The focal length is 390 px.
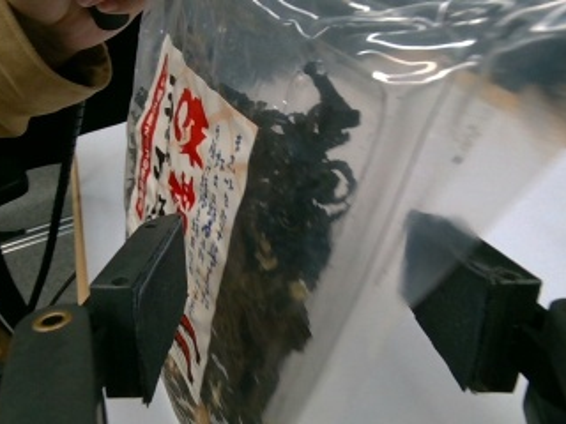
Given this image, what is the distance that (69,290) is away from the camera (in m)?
1.20

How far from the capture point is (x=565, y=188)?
0.39 m

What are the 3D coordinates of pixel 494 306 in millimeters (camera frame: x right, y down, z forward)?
(38, 17, 71)

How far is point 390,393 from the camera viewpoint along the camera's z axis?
260 mm

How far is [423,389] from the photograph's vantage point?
0.26m

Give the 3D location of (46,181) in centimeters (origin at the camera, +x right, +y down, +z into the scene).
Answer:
(-100.1, -13.1, 157.0)

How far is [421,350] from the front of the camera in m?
0.28

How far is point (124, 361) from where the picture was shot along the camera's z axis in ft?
0.23

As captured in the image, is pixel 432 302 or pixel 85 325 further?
pixel 432 302

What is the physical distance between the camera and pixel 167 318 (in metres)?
0.09

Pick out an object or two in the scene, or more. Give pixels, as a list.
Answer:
- label [191, 177]

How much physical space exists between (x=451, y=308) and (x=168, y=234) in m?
0.06

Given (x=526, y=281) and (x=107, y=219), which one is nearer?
(x=526, y=281)

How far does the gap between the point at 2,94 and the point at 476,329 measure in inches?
13.61

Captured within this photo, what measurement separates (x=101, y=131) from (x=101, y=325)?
516 millimetres

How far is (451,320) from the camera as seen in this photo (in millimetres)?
81

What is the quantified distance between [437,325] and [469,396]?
214 millimetres

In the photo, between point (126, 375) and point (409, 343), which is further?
point (409, 343)
